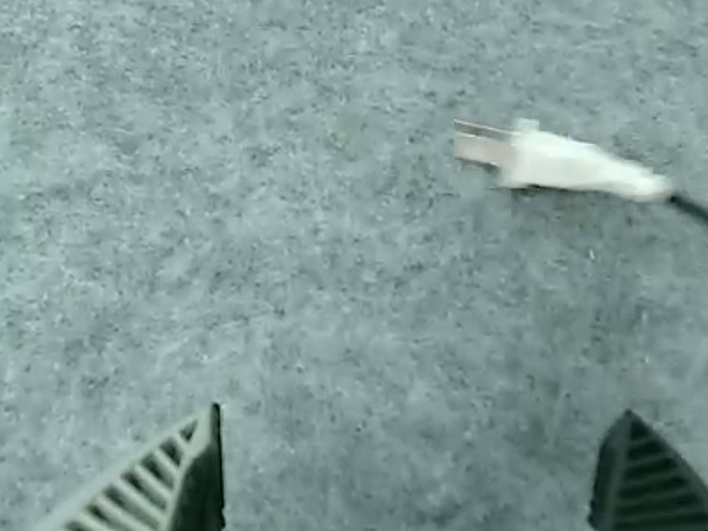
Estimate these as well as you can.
(1) Given 30 centimeters, is the spot at pixel (x=515, y=441) nearer the camera than that?
Solution: yes
(2) Could you estimate how far the spot at pixel (x=639, y=174) is from the camera?
Solution: 19.0 centimeters
(3) Between the spot at pixel (x=639, y=174) and the spot at pixel (x=91, y=102), what's the distance?
Solution: 12.7 centimeters
